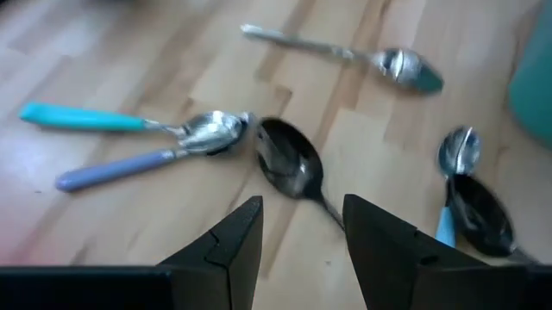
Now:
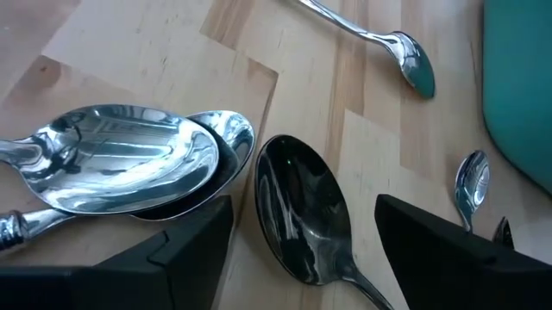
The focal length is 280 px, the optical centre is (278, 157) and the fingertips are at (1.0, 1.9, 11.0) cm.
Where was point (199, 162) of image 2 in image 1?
[233, 132]
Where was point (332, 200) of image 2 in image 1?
[304, 152]
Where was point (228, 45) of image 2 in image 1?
[266, 80]
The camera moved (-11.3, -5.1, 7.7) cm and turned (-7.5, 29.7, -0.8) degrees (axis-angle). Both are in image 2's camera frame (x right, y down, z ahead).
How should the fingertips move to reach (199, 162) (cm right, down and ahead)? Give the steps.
In image 1: (233, 132)
Lens distortion: small
With the camera's turn undone = (233, 132) rotated by (7.5, -29.7, 0.8) degrees = (49, 79)
Shift in x = 49 - 199 = -150 px
Pixels from centre = 49 - 278 = -229 px
Depth = (focal length × move right - pixels from centre × move ahead) / shift = (280 × (-11.3) - (-229) × 7.7) / (-150) = (-3164 - (-1763.3)) / (-150) = -1400.7 / (-150) = 9.3 cm
Right of the camera = (x - centre x) × depth / focal length = (199 - 278) × 9.3 / 280 = -2.6 cm
Down from the camera = (y - centre y) × depth / focal length = (162 - 157) × 9.3 / 280 = 0.2 cm
Offset = (right, down, depth) - fingertips = (-2.6, 0.2, 9.3) - (1.0, 1.9, 11.0) = (-3.6, -1.7, -1.7) cm
If I closed now, would that point be between the fingertips? no
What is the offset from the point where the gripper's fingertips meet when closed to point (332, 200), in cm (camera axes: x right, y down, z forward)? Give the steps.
In image 1: (304, 152)
Lens distortion: small
With the camera's turn undone = (304, 152) rotated by (7.5, -29.7, 0.8) degrees = (151, 111)
Shift in x = 151 - 332 = -181 px
Pixels from centre = 151 - 278 = -127 px
Depth = (focal length × move right - pixels from centre × move ahead) / shift = (280 × (-11.3) - (-127) × 7.7) / (-181) = (-3164 - (-977.9)) / (-181) = -2186.1 / (-181) = 12.1 cm
Right of the camera = (x - centre x) × depth / focal length = (332 - 278) × 12.1 / 280 = 2.3 cm
Down from the camera = (y - centre y) × depth / focal length = (200 - 157) × 12.1 / 280 = 1.9 cm
Offset = (right, down, depth) - fingertips = (2.3, 1.9, 12.1) - (1.0, 1.9, 11.0) = (1.3, 0.0, 1.1) cm
If I closed now, would that point be between the fingertips? maybe
